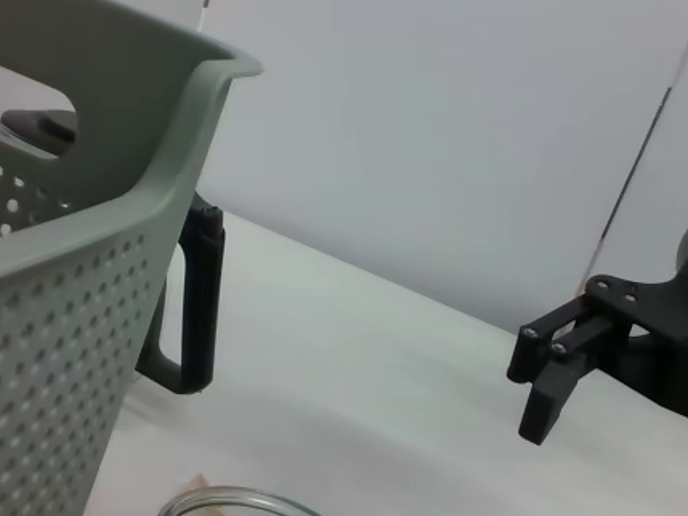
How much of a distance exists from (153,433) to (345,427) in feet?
0.384

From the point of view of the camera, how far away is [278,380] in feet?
1.821

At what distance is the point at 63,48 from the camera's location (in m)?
0.347

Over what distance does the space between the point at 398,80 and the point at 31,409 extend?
0.611m

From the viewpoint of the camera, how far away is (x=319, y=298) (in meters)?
0.714

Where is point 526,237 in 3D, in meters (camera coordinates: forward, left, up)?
(0.812, -0.151, 0.017)

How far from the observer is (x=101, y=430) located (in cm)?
31.1

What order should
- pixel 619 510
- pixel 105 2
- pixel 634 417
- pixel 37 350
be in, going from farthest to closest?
pixel 634 417 > pixel 619 510 > pixel 105 2 > pixel 37 350

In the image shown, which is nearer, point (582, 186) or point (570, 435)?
point (570, 435)

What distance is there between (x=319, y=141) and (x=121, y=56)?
49.4 cm

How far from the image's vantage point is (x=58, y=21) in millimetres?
346

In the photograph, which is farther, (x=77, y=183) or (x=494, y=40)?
(x=494, y=40)

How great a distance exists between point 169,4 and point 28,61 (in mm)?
507

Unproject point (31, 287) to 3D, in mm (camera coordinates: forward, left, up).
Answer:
(208, 67, -6)

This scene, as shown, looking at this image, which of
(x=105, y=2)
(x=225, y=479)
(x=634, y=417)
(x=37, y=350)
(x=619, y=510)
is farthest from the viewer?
(x=634, y=417)

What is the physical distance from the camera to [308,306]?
2.252 feet

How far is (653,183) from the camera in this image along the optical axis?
78.3 centimetres

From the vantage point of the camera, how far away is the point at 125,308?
0.285 meters

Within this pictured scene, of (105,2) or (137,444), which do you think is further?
(137,444)

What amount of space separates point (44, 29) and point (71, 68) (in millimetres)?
17

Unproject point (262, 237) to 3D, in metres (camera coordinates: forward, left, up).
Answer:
(0.807, 0.068, 0.017)

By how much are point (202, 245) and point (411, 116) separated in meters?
0.430

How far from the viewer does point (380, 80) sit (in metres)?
0.810
